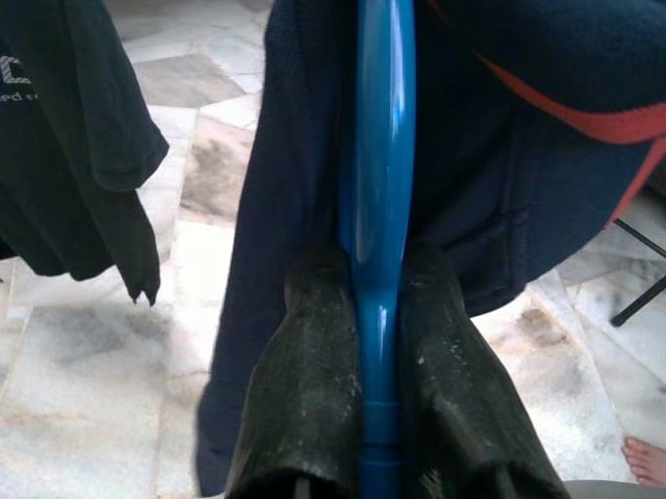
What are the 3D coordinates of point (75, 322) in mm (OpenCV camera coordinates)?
(-492, 134, 788)

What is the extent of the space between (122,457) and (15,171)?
1.591ft

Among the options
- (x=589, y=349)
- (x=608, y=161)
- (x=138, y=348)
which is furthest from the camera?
(x=589, y=349)

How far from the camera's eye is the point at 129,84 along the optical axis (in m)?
0.36

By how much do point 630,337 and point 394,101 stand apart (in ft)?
3.88

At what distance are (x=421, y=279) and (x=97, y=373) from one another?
0.83m

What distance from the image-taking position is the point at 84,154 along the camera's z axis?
1.359 feet

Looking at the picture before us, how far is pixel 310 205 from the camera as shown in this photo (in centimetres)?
10.5

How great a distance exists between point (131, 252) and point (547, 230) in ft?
1.86

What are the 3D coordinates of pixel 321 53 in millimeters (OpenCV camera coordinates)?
(-2, -41, 84)

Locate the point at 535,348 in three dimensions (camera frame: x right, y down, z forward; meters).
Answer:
(0.457, 0.217, 0.932)

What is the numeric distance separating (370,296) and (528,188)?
0.06 meters

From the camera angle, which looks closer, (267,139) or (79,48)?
(267,139)

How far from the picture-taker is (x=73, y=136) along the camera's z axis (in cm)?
39.5

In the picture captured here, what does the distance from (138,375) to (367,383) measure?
0.80m

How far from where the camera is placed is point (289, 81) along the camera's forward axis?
0.289ft

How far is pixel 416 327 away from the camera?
0.07 m

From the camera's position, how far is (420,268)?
81mm

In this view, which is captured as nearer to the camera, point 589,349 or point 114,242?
point 114,242

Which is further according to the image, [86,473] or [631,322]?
[631,322]

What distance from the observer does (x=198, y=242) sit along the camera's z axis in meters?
0.92

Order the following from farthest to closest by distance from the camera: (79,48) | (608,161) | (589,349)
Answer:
(589,349) > (79,48) > (608,161)

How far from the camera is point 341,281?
7.8 cm
